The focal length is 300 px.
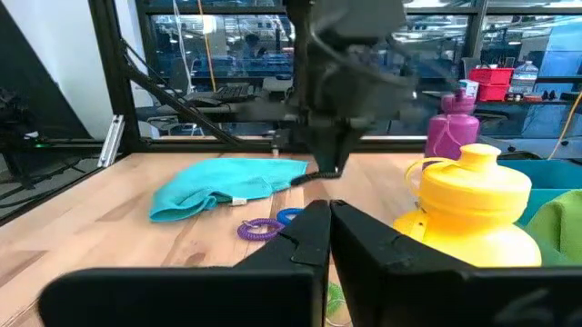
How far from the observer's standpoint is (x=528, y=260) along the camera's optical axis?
0.563 ft

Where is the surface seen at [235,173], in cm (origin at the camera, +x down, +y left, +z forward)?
(1.6, 11.0, 57.5)

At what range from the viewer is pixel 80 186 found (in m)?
0.588

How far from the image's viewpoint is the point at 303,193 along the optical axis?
0.527 m

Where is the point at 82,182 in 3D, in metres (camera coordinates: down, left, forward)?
(0.037, 0.446, 0.620)

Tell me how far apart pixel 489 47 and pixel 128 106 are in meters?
3.262

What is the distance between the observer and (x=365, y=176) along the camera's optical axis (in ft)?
2.006

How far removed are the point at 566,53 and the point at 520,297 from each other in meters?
3.923

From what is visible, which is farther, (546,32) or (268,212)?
(546,32)

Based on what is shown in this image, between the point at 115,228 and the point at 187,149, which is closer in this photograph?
the point at 115,228

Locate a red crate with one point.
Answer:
(491, 80)

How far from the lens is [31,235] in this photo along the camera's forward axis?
412 millimetres

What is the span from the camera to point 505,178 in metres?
0.176

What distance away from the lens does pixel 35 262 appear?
0.353 metres

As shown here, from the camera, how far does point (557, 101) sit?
9.126 feet

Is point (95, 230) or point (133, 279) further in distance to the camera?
point (95, 230)

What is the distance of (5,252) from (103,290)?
0.496m

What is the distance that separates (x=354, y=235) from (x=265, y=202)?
1.366 feet
